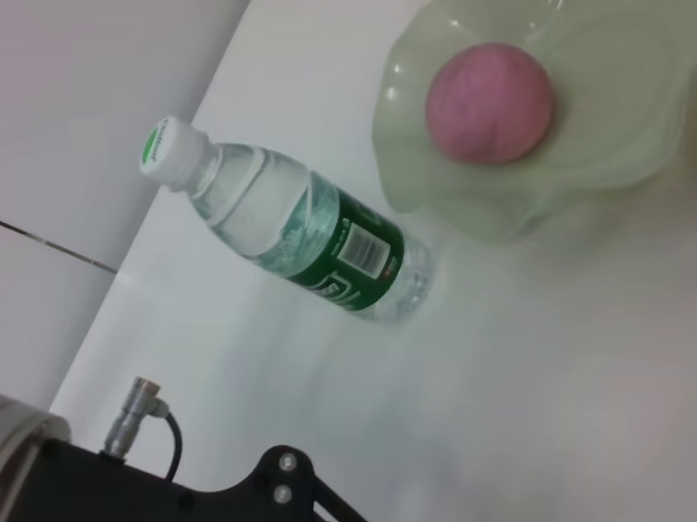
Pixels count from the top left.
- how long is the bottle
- around 18 centimeters
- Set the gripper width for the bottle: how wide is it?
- around 6 centimeters
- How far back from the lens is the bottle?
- around 38 centimeters
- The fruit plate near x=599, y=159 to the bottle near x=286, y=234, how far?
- around 16 centimeters
